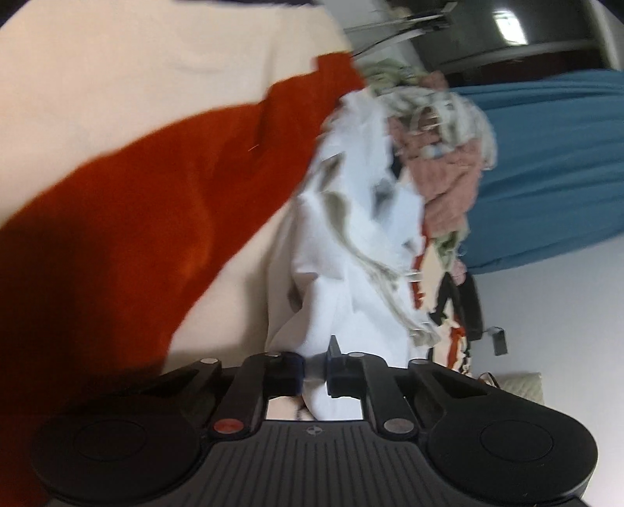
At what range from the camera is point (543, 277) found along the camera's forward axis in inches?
67.56

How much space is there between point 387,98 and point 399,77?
0.663 ft

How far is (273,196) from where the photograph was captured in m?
0.18

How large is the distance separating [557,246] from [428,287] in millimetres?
1949

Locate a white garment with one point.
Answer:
(351,250)

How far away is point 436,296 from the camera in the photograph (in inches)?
27.43

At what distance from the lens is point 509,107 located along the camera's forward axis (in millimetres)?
1187

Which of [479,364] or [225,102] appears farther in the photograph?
[479,364]

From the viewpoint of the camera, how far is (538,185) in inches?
56.58

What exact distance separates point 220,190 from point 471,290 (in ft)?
6.92

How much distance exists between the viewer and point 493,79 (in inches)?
49.39

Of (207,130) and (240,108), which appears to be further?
(240,108)

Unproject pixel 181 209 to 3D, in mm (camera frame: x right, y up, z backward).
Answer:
(-62, 28, -125)

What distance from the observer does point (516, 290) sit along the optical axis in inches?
70.91

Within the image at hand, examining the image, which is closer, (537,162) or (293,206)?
(293,206)

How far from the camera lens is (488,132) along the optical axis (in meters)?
1.14

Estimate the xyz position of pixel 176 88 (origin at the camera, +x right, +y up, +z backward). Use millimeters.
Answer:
(-79, 103, -129)

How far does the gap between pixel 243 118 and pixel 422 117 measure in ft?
3.64
